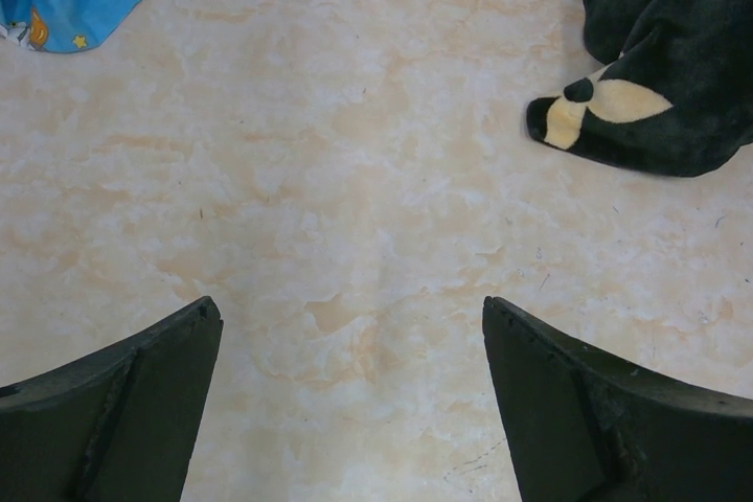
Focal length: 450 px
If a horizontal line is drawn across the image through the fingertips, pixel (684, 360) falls below it.
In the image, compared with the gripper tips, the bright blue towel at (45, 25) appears higher.
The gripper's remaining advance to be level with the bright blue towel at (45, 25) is 31.6 cm.
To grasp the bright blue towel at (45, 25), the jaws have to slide left.
